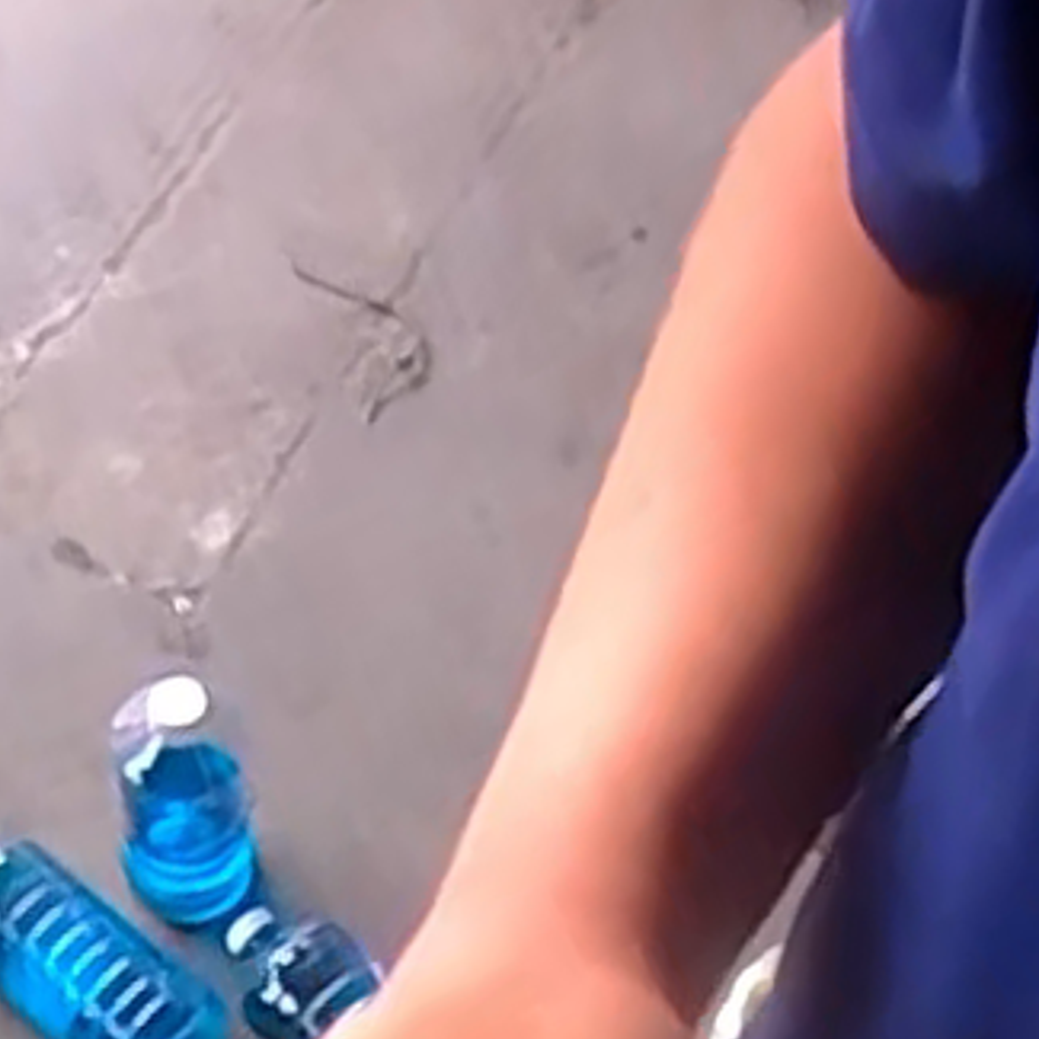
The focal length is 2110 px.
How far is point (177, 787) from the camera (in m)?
1.417
